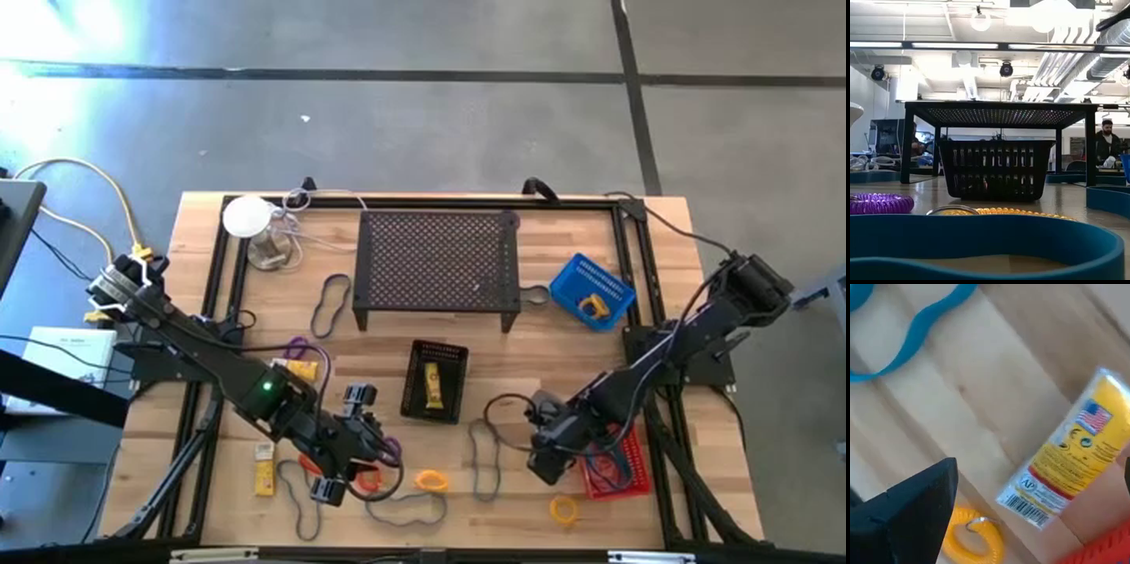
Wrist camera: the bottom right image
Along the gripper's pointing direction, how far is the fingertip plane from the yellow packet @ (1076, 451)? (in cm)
2.0cm
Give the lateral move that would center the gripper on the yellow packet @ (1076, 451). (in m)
0.016m to the right
